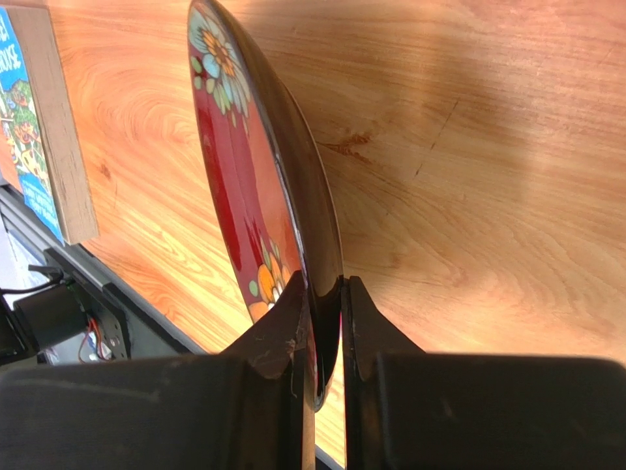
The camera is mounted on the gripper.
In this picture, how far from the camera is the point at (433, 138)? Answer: From where the picture was taken, the point at (433, 138) is about 148 millimetres away.
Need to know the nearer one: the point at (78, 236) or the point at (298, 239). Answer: In the depth comparison of the point at (78, 236) and the point at (298, 239), the closer one is the point at (298, 239).
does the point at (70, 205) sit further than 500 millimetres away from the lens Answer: no
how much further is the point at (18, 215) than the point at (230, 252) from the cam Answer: The range offset of the point at (18, 215) beyond the point at (230, 252) is 388 millimetres.
